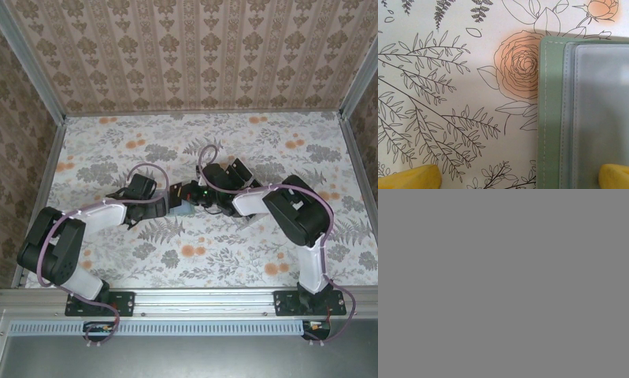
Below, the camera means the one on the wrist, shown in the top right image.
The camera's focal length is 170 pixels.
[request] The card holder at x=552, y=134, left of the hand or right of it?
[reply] Pretty sure it's right.
